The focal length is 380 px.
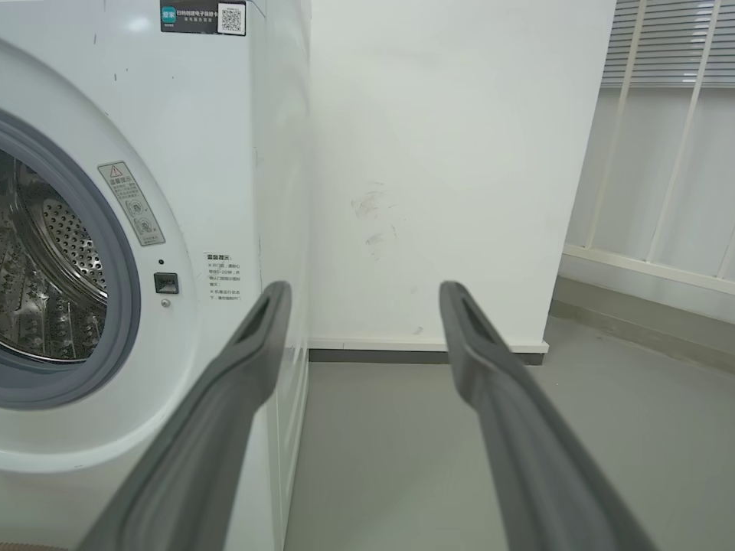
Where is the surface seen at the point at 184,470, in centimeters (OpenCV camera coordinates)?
(-3.1, 3.3, 6.3)

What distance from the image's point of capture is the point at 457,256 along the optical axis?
1011 millimetres

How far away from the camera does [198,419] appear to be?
7.1cm

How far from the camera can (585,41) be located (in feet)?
2.775

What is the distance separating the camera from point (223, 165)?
0.327 m

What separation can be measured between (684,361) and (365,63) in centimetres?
129.7

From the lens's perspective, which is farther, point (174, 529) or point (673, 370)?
point (673, 370)

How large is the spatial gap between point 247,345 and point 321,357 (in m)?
1.052

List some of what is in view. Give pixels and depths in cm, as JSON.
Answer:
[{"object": "washing machine", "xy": [201, 92], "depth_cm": 30.6}]

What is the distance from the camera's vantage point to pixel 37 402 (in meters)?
0.428

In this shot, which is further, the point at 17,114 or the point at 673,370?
the point at 673,370

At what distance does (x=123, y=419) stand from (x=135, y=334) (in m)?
0.122

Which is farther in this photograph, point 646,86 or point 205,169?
point 646,86

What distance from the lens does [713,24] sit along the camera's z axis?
44.28 inches

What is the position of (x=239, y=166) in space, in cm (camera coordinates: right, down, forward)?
(-11.2, -9.6, 32.8)

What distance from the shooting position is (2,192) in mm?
638

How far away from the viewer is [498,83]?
2.864ft

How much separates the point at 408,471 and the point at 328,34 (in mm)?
955
